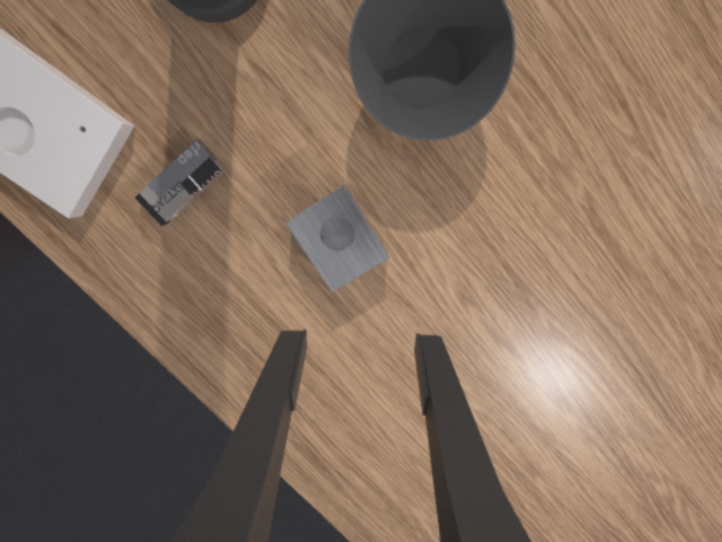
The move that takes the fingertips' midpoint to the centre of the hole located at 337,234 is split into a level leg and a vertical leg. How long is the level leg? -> 0.9 in.
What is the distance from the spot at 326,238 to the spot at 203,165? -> 4.5 in.
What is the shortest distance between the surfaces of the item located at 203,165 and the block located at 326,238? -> 2.6 in.
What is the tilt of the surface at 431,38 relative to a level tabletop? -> 0 deg.
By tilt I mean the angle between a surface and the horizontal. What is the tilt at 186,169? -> 0 deg.
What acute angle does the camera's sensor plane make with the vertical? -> 75 deg.
